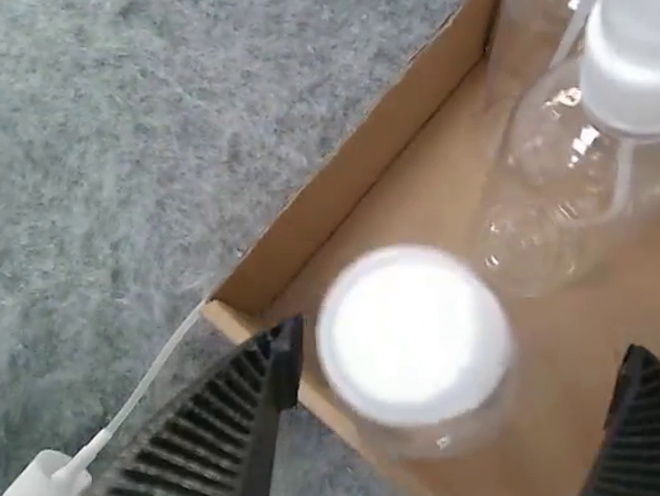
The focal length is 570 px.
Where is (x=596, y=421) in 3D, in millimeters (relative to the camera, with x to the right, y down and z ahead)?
(118, 77, 248)

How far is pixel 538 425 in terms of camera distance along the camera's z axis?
24.9cm

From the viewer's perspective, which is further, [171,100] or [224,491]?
[171,100]

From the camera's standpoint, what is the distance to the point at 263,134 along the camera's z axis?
29.8cm

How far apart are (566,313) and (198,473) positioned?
217 millimetres

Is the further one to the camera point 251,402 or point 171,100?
point 171,100

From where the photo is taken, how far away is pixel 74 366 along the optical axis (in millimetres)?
265

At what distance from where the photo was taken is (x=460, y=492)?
0.246 meters

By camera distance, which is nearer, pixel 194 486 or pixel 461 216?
pixel 194 486

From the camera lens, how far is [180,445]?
0.093m

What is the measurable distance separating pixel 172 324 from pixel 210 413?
174mm

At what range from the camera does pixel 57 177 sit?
0.295 metres

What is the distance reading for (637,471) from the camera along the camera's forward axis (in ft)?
0.278

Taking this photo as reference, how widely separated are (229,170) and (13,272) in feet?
0.363

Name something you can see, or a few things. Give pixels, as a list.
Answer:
- white-capped bottle [413, 335]

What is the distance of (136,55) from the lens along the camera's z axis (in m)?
0.320

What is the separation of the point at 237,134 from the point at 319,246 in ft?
0.241

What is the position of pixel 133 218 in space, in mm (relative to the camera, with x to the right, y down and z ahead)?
(-94, -14, 284)
